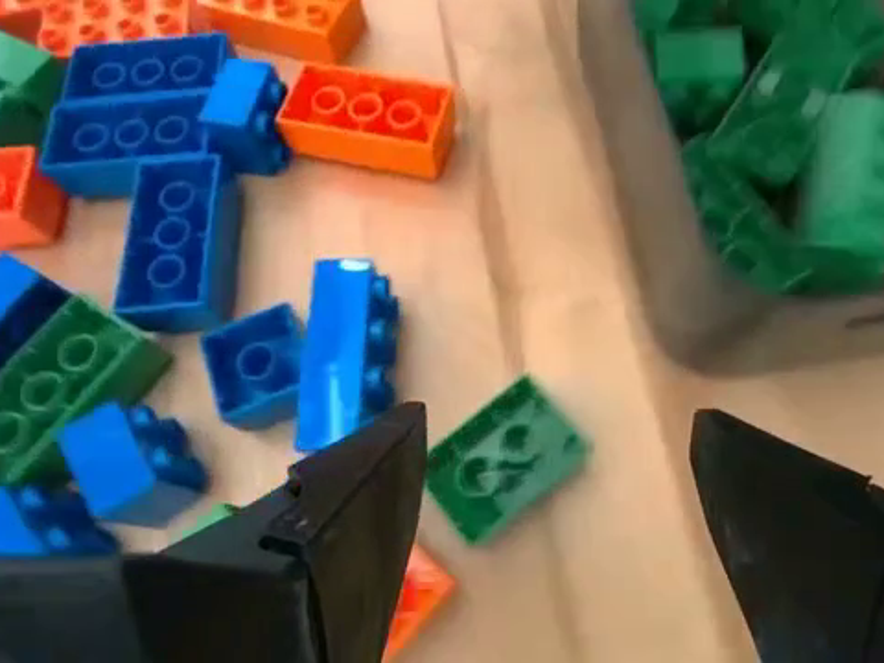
The horizontal direction the small green studded plastic brick seen at (512, 453) must move in the image to reach the small blue square plastic brick seen at (24, 522) is left.
The gripper lines up with the small blue block seen at (251, 348) by moving to the left.
Gripper direction (vertical, image) to get away from the small green studded plastic brick seen at (512, 453): up.
Along the image's vertical axis, the small green studded plastic brick seen at (512, 453) is displaced from the small blue block seen at (251, 348) in this direction: down.
The small blue square plastic brick seen at (24, 522) is the target; the vertical direction the small blue block seen at (251, 348) needs to travel in the image is down.
